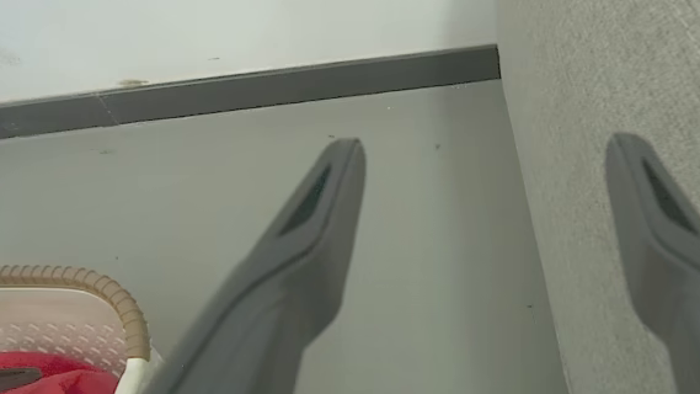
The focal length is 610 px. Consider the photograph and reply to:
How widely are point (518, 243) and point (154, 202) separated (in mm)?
330

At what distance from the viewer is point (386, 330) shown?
0.47m

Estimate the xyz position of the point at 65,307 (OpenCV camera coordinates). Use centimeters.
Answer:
(-16.0, 6.2, 38.2)

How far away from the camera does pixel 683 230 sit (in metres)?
0.07

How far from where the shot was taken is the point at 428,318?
18.54 inches

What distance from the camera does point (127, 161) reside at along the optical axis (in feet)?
2.04

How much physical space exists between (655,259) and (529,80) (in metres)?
0.22

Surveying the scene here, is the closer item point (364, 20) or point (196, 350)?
point (196, 350)

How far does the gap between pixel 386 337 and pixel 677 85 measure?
0.35 m

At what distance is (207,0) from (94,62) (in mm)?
136

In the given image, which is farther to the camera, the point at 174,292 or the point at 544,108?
the point at 174,292

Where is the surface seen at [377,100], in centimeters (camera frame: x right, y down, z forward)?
(2.8, -9.8, 60.8)

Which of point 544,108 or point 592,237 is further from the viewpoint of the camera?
point 544,108

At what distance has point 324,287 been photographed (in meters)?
0.09

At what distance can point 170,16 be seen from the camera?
0.54m

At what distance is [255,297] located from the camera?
0.259 ft

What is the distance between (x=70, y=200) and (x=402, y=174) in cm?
31.0

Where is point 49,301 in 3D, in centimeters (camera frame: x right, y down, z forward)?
(-16.8, 5.8, 38.1)

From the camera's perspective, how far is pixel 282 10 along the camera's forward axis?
526 millimetres

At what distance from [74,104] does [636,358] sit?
589 mm

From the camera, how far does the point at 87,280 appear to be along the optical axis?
357mm

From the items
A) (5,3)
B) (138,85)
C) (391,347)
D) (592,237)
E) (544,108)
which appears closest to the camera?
(592,237)

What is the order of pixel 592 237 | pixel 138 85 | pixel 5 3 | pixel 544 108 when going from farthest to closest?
pixel 138 85 > pixel 5 3 > pixel 544 108 > pixel 592 237
